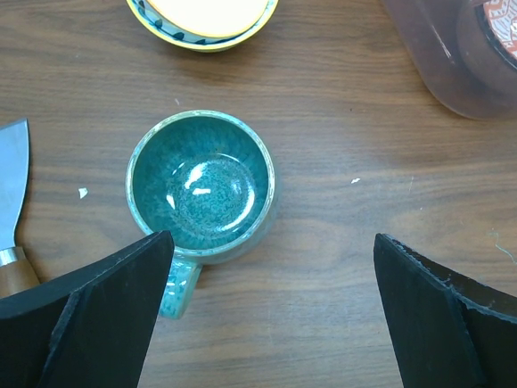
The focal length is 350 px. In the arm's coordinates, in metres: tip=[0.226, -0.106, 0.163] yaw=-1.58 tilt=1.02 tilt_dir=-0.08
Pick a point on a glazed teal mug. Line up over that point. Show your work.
Glazed teal mug: pixel (202, 182)
Going straight down, the gripper lands at: (259, 245)
Offset right in the picture ~ -0.047 m
Offset up in the picture ~ 0.051 m
Picture right, in the arm's axes = (cos(yaw), sin(yaw)) = (cos(-1.58), sin(-1.58)) = (-0.009, -1.000)
Picture up, in the arm's axes = (-sin(yaw), cos(yaw)) = (1.000, -0.009)
Move = offset right * picture right + offset up * picture up = -0.047 * (-0.009, -1.000) + 0.051 * (1.000, -0.009) = (0.051, 0.047) m
New position = tip + move = (0.226, -0.106) + (0.051, 0.047) = (0.277, -0.059) m
Distance to move = sqrt(0.051**2 + 0.047**2) = 0.069 m
Lined up before the move (within 0.02 m)? 0.069 >= 0.02, so no
